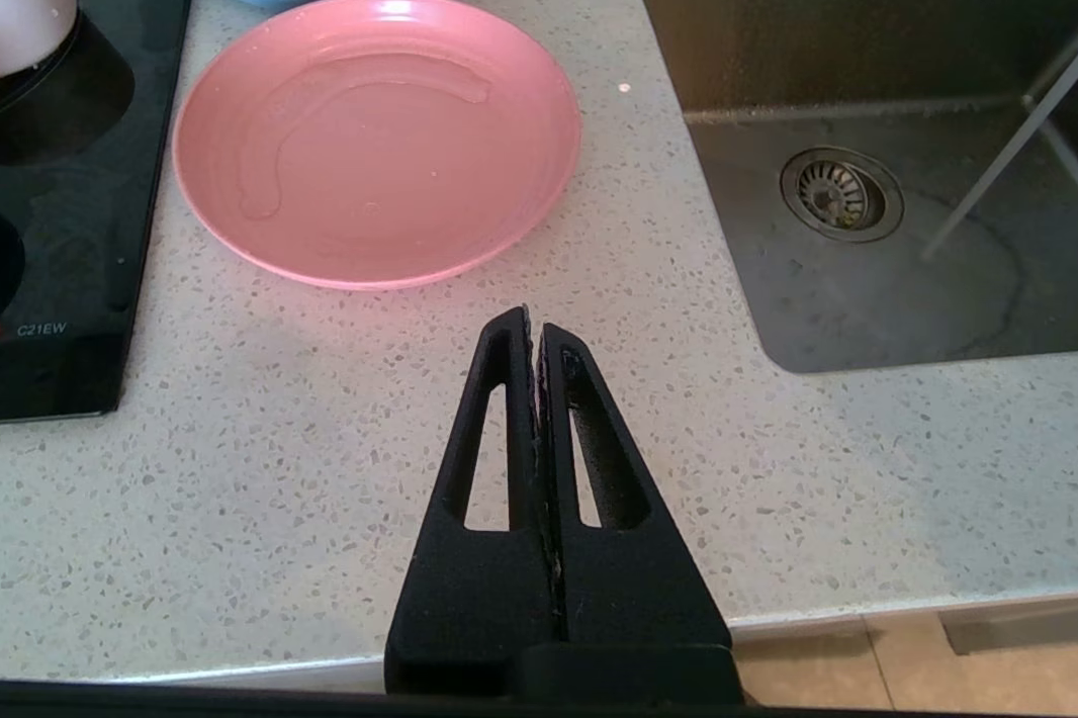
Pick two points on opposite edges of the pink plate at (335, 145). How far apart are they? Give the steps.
True size ≈ 20.4 cm
Endpoints: (173, 163), (580, 120)
Size in the image = √((580 − 173)² + (163 − 120)²) = 409 px
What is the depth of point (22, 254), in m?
0.325
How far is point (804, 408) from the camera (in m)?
0.290
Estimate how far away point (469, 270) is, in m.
0.323
